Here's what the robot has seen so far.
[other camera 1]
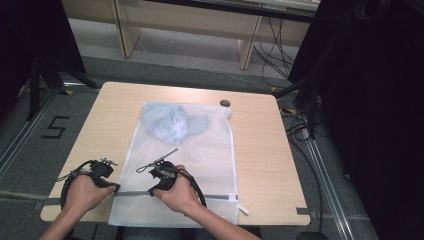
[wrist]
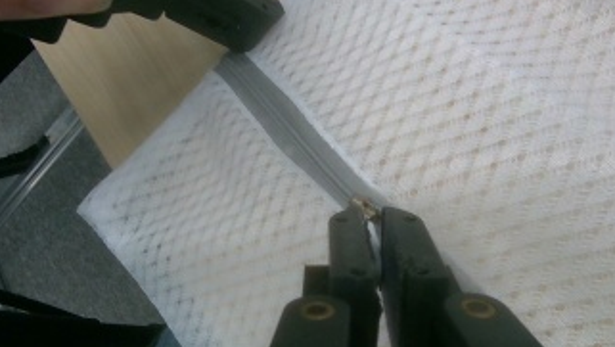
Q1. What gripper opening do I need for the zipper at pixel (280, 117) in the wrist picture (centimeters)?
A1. Measured across, the zipper at pixel (280, 117) in the wrist picture comes to 1.6 centimetres.

